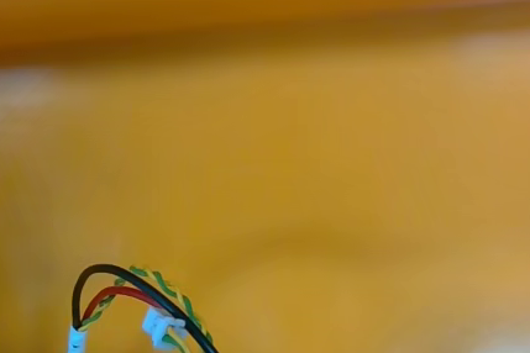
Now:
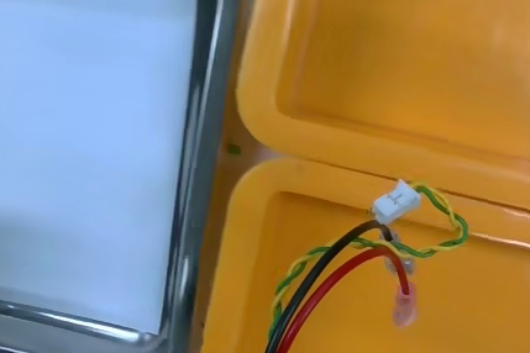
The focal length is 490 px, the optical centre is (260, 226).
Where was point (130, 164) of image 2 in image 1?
out of view
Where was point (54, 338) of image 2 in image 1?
out of view
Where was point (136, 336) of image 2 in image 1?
out of view
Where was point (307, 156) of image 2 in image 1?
out of view
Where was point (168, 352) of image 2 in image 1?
out of view
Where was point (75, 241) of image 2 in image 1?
out of view
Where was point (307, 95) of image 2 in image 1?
out of view
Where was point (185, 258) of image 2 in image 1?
out of view
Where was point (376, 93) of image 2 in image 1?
out of view
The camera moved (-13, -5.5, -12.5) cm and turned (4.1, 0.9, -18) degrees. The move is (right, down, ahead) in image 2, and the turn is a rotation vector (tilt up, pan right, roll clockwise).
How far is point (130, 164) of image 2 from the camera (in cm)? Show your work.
Match in image 1: out of view, so can't triangulate
Depth by eye ≈ 28.6 cm
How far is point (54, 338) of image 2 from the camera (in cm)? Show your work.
Match in image 1: out of view, so can't triangulate
Depth by eye ≈ 30.2 cm
